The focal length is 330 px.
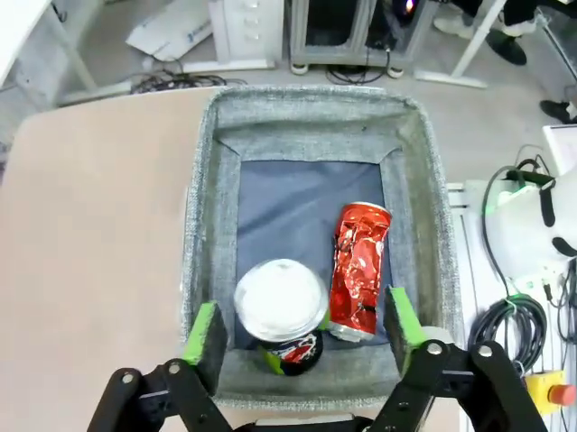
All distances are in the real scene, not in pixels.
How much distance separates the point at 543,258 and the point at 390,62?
1.32 metres

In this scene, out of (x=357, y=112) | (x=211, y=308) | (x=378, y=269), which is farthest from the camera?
(x=357, y=112)

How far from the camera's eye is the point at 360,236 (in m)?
0.29

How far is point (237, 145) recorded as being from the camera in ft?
1.16

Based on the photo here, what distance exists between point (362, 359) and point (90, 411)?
296 millimetres

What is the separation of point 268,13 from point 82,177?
1070 mm

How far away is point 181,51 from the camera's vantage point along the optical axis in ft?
4.11

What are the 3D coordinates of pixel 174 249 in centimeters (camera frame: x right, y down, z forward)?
(-12.0, 3.5, 32.9)

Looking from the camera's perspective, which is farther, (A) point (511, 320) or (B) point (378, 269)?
(A) point (511, 320)

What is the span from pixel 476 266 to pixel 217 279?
1.364 feet

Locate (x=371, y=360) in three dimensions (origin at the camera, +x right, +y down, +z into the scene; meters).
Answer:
(0.081, 0.140, 0.290)

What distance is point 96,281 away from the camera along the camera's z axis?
0.31 m

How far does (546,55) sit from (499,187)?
246.7cm

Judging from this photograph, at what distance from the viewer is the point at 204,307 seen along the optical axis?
0.448 ft

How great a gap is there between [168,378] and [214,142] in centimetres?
26.9

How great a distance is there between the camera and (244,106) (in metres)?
0.32

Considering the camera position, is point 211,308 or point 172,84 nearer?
point 211,308

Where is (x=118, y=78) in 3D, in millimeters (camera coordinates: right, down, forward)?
(-759, -616, 1240)

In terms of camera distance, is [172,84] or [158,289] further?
[172,84]

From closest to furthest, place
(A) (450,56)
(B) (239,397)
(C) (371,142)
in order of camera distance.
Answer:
(B) (239,397) → (C) (371,142) → (A) (450,56)

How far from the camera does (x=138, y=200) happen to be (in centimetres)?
34.5

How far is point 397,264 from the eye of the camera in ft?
1.08

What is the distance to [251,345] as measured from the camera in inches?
11.46
